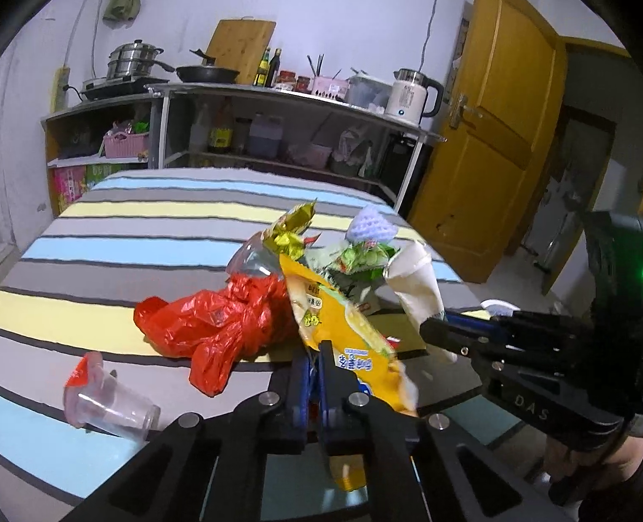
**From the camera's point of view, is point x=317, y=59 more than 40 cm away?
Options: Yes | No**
Yes

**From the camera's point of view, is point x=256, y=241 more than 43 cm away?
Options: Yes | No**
No

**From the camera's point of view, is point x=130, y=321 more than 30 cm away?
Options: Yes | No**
No

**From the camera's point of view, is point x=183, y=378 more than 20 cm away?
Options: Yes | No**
No

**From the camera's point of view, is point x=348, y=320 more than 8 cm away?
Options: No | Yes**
Yes

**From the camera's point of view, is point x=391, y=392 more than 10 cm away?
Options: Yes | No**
Yes

